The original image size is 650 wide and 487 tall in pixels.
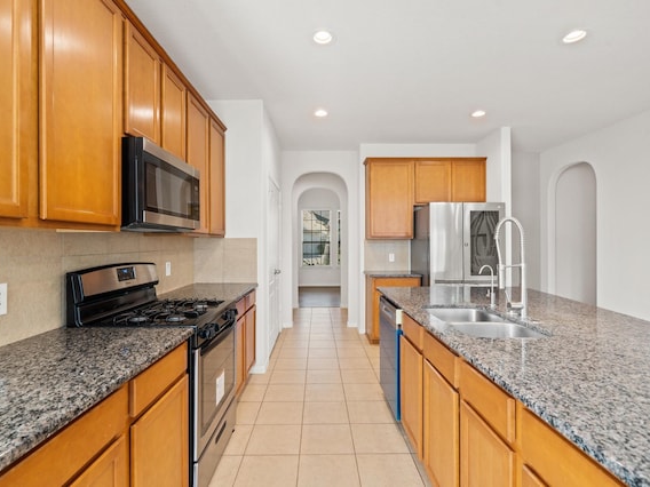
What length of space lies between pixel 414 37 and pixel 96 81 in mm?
1951

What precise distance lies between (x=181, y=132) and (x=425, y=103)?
2399 mm

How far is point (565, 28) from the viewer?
222cm

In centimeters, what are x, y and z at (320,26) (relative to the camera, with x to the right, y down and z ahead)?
(-3, -140, 218)

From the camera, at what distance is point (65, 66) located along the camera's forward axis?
1.24m

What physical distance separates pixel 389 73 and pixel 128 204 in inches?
89.3

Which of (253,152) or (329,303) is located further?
(329,303)

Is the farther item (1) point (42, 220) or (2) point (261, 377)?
(2) point (261, 377)

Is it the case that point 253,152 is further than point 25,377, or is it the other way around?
point 253,152

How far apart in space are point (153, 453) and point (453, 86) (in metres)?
3.39

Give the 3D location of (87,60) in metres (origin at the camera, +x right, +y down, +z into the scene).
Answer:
(-0.97, -0.75, 1.37)

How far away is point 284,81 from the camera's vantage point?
2947 mm

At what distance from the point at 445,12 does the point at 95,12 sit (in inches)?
73.7

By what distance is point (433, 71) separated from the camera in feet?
9.15

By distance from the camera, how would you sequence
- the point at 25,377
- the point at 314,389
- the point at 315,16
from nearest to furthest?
the point at 25,377
the point at 315,16
the point at 314,389

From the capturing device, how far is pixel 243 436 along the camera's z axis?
2280 mm

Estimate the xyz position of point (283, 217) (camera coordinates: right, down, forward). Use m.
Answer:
(-0.65, -0.40, 5.24)

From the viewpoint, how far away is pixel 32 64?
1.10m

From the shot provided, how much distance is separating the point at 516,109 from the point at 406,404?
3251 millimetres

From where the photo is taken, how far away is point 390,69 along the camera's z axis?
8.97ft

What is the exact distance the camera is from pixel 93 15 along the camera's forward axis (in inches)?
55.4

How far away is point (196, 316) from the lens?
5.92ft

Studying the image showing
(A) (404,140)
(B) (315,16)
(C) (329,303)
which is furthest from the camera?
(C) (329,303)
